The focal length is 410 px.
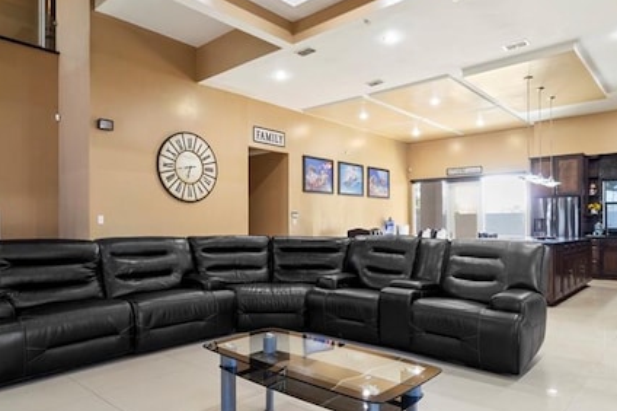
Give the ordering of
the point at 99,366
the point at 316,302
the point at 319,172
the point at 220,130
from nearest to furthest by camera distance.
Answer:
the point at 99,366, the point at 316,302, the point at 220,130, the point at 319,172

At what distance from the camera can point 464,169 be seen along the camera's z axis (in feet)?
33.9

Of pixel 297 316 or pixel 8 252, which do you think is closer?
pixel 8 252

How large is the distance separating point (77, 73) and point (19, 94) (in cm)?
90

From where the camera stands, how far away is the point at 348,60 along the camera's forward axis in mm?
5453

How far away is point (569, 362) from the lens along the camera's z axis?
3476 mm

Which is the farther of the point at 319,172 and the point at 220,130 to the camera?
the point at 319,172

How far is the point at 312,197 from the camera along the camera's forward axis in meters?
8.08

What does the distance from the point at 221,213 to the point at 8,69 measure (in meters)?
3.32

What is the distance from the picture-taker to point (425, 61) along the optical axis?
18.3 ft

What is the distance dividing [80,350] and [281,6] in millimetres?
3890

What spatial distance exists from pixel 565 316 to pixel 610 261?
13.8 feet

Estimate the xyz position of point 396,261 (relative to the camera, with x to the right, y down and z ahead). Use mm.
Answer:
(902, 593, 4337)

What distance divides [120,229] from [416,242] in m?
3.54

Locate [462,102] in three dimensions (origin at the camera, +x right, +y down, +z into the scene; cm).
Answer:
(267, -179, 760)

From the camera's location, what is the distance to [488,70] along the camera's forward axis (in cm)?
593

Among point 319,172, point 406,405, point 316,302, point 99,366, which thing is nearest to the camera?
point 406,405

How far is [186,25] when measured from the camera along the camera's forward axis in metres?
5.27

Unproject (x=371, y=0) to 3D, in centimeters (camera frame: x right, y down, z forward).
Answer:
(59, -196, 415)

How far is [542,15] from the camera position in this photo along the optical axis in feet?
14.6

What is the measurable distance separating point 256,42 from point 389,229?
579 cm

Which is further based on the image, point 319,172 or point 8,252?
point 319,172

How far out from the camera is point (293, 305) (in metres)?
4.21
